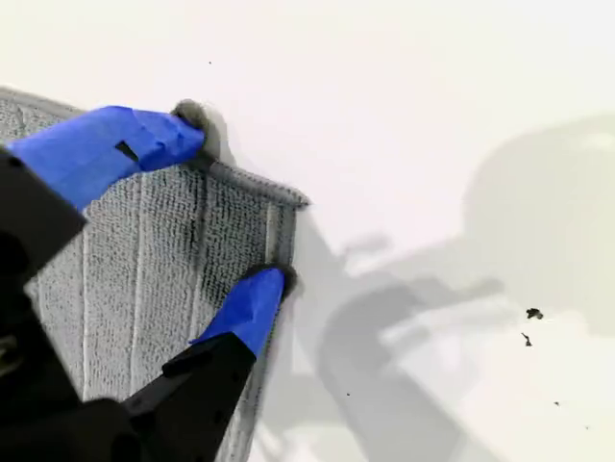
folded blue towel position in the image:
not found
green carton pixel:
not in this picture
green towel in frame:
no
